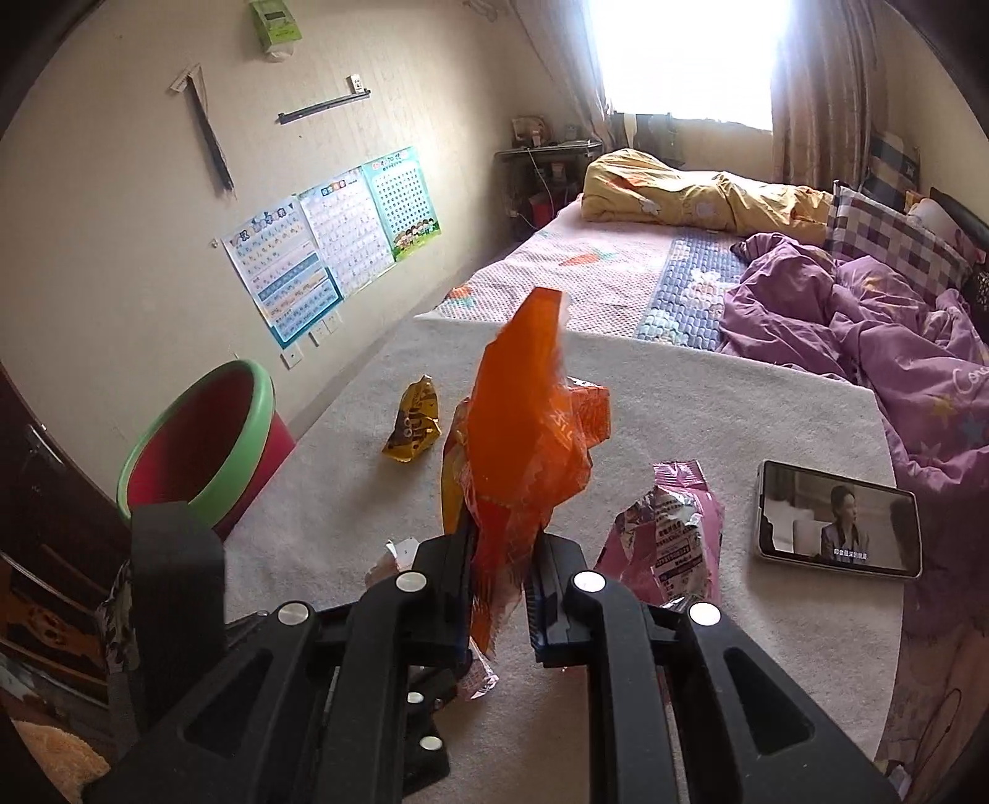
### Destination is the orange wrapper @ [520, 439]. Moving the yellow-brown wrapper @ [417, 422] there: closer to the camera or farther from the camera?
Closer.

### Quick check: is the yellow-brown wrapper @ [417, 422] less than 2 inches wide? Yes or no?
Yes.

